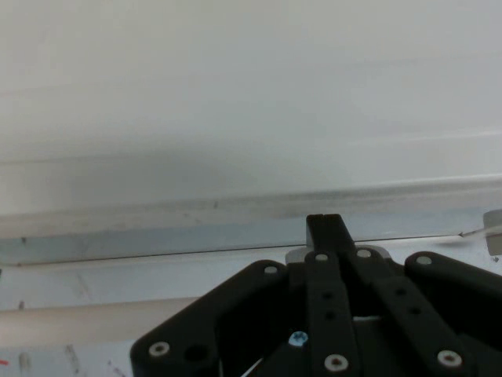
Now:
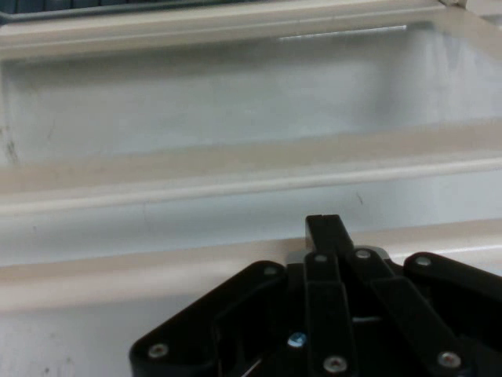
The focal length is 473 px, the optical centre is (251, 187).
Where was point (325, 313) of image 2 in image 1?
on the gripper
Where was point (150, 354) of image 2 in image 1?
on the gripper
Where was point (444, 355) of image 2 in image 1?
on the gripper
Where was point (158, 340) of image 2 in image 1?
on the gripper
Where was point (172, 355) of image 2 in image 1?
on the gripper
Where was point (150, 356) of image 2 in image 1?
on the gripper
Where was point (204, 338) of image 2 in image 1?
on the gripper
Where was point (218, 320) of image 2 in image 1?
on the gripper
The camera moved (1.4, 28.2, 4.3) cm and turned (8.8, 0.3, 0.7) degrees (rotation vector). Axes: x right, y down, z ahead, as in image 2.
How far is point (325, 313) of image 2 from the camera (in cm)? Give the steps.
Match in image 1: it moves with the camera, so can't triangulate
Estimated depth: about 11.0 cm
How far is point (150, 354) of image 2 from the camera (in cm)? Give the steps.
Match in image 1: it moves with the camera, so can't triangulate
Estimated depth: about 10.6 cm
